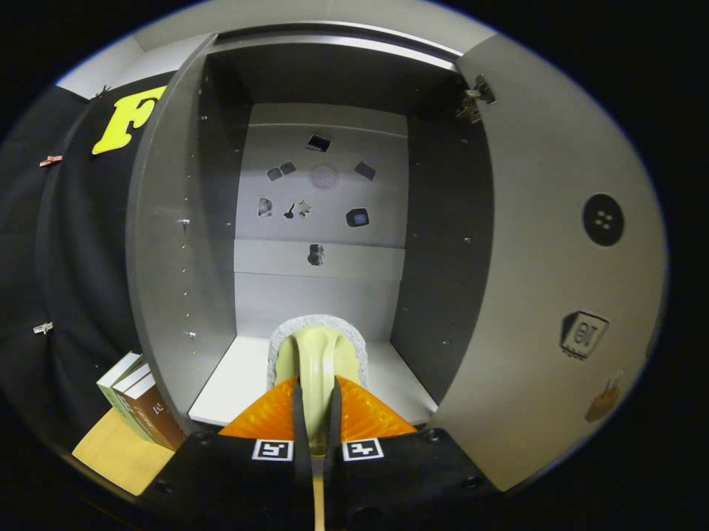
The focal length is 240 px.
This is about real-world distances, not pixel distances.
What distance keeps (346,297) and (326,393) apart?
355 millimetres

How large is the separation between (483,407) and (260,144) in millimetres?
585

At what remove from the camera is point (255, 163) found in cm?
39.9

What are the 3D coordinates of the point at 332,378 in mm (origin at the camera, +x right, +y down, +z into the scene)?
(-11, 77, 129)

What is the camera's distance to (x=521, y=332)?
17.1 cm

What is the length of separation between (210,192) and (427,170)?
34.4 cm

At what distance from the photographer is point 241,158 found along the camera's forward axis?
38.5 centimetres

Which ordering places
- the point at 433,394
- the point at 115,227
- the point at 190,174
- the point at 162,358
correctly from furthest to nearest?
the point at 115,227
the point at 433,394
the point at 190,174
the point at 162,358

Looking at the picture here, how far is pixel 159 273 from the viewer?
17.7cm

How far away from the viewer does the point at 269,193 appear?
0.42 metres

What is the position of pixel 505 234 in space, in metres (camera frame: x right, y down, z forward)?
(0.151, -0.036, 0.205)

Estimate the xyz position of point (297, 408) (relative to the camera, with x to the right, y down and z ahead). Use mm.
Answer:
(-25, 81, 97)

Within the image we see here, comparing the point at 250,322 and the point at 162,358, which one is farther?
the point at 250,322

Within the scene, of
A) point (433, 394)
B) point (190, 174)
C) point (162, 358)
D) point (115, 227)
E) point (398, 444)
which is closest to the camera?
point (398, 444)

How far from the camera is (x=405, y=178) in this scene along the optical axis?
450 millimetres

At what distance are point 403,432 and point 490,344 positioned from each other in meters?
0.18

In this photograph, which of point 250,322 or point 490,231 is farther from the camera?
point 250,322

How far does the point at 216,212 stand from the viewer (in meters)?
0.32

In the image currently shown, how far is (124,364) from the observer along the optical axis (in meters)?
0.27

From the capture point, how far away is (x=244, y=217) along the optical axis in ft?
1.36

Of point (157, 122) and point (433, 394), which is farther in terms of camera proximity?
point (433, 394)

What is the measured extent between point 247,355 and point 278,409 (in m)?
0.33

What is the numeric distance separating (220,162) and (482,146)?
362 millimetres
